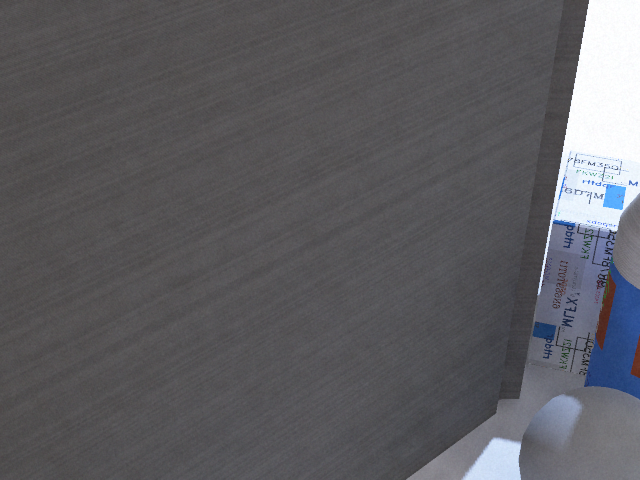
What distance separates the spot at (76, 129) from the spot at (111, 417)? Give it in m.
Roughly 0.091 m
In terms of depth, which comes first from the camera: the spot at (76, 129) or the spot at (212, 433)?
The spot at (76, 129)
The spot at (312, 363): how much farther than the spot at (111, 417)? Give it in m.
Roughly 0.063 m
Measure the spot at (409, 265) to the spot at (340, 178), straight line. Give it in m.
Roughly 0.062 m
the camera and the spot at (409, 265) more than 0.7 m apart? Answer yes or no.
No
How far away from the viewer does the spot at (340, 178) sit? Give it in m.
Roughly 0.376 m
